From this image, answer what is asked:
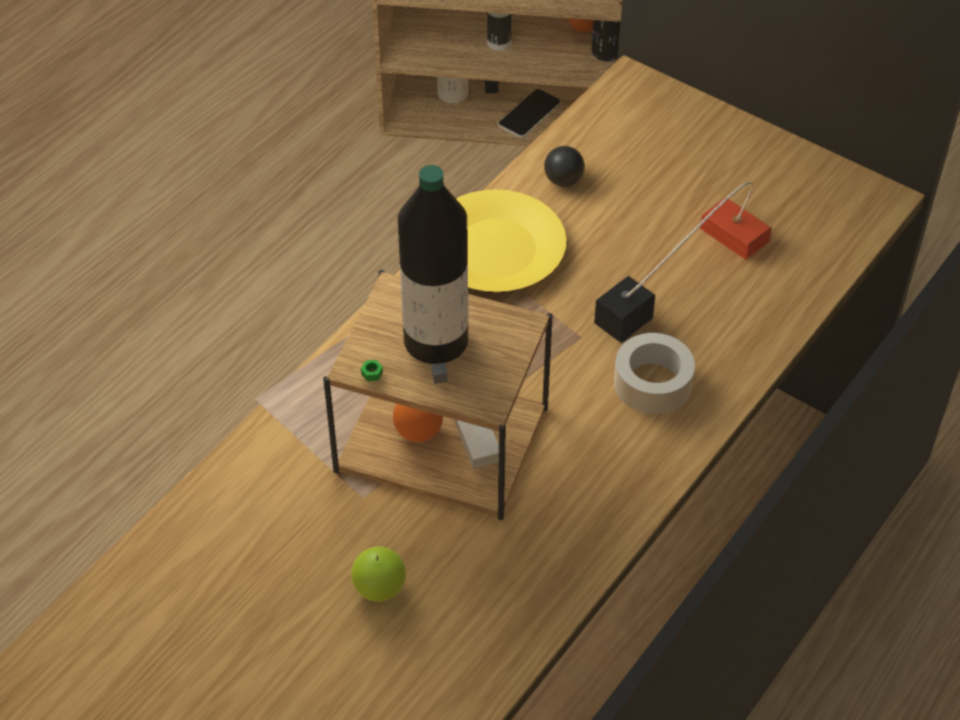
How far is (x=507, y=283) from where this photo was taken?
2668 millimetres

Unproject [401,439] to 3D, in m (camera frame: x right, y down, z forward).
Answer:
(-0.113, 0.114, 2.475)

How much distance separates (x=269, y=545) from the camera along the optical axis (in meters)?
2.375

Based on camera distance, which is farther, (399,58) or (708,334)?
(399,58)

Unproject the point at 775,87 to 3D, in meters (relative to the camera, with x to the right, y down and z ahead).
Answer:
(0.490, -0.451, 2.861)

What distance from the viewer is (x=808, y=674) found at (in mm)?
2964

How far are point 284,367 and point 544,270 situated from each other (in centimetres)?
88.3

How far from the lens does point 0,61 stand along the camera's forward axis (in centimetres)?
398.4

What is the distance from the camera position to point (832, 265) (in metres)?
2.711

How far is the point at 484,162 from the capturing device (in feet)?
12.373

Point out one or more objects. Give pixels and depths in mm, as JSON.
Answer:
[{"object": "bottle", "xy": [434, 270], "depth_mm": 2170}]

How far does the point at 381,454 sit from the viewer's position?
245.8 centimetres

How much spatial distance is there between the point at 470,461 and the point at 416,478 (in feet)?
0.266

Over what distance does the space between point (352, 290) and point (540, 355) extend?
1011mm

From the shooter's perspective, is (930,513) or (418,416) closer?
(418,416)

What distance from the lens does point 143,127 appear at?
3842mm

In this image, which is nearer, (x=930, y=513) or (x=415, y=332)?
(x=415, y=332)

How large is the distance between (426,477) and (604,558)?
277 millimetres
